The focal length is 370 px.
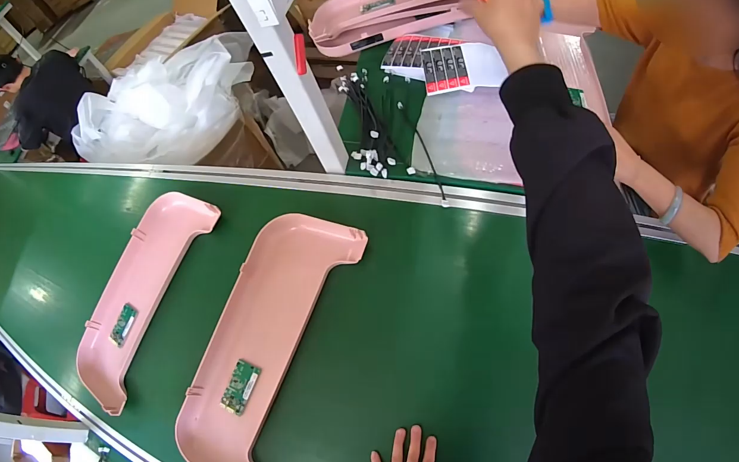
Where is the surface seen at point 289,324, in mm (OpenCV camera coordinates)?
(-129, 157, 585)

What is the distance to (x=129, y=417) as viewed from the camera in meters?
0.539

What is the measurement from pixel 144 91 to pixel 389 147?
95.8 cm

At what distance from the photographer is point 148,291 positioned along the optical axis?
65.6 cm

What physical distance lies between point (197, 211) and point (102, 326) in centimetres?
34.6

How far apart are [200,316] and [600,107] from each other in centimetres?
91.6

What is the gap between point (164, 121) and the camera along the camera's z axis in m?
1.139

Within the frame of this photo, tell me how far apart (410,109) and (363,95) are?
10.9 centimetres

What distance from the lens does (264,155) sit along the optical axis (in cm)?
139.1

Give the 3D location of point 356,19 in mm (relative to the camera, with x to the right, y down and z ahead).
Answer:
(-16, -540, 827)

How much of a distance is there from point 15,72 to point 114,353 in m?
1.473

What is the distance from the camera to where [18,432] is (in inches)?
14.64

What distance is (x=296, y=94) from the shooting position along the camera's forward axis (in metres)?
0.505

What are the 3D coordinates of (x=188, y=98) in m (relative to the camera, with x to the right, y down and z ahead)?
(-0.641, -0.489, 1.150)

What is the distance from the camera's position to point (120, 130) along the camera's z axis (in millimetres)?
1083

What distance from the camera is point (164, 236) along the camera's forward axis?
69.0cm

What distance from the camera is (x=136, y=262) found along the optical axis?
0.677 meters
